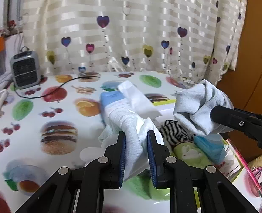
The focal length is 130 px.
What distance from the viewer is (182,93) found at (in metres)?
0.12

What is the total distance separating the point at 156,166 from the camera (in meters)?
0.07

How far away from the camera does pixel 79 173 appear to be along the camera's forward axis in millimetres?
70

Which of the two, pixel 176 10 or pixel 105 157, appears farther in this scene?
pixel 176 10

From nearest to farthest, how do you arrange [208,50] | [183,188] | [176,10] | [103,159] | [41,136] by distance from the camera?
1. [183,188]
2. [103,159]
3. [41,136]
4. [176,10]
5. [208,50]

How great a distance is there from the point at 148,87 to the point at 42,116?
1.217 ft

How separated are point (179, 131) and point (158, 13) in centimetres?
56.6

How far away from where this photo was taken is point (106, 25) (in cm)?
53.9

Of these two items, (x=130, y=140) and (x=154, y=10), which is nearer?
(x=130, y=140)

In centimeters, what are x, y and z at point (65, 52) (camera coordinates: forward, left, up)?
(50.4, 30.2, 24.2)

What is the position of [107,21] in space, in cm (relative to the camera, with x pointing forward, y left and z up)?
(52.6, 11.9, 40.3)

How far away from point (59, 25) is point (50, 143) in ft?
1.58

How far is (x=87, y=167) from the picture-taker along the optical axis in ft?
0.23

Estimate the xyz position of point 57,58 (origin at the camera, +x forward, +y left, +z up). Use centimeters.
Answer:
(51.2, 34.7, 22.0)

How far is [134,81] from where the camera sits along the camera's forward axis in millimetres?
505

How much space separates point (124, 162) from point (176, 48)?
0.78 metres

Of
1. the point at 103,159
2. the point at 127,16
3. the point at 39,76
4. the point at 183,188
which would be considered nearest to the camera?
the point at 183,188

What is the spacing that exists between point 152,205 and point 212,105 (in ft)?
0.62

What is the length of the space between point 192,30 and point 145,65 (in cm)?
37.9

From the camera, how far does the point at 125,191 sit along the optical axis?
0.642 ft

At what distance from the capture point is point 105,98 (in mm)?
294

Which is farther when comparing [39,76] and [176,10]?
[176,10]

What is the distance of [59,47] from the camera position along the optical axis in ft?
1.58
